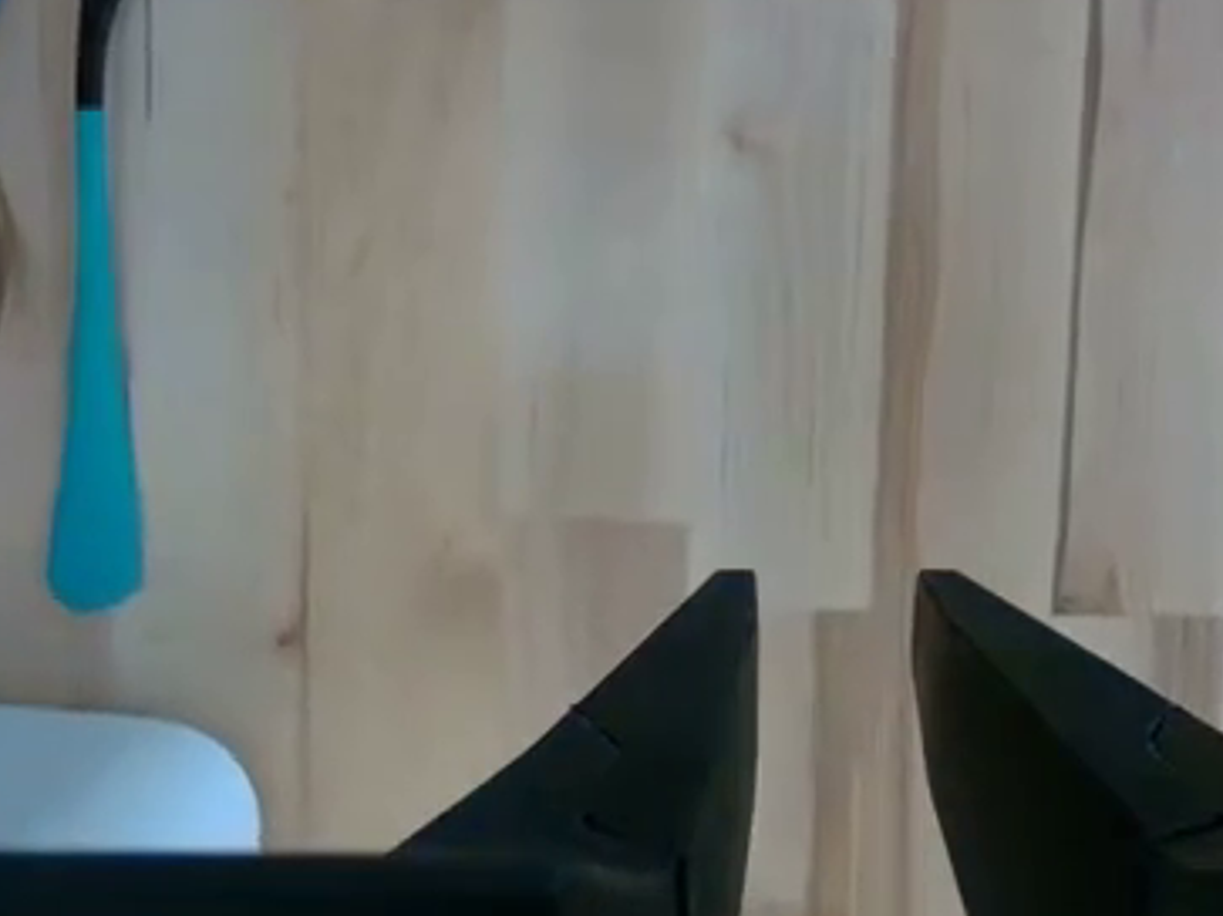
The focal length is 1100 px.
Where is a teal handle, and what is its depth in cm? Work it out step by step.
Pixel: (99, 547)
Endpoints: (96, 109), (96, 611)
Span in the image = 611 - 109 = 502 px
True span ≈ 11.3 cm
Distance from the camera = focal length * true span / span in the image = 1100 * 11.3 / 502 = 24.8 cm
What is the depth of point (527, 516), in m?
0.256
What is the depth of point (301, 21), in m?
0.242
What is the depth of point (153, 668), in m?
0.256
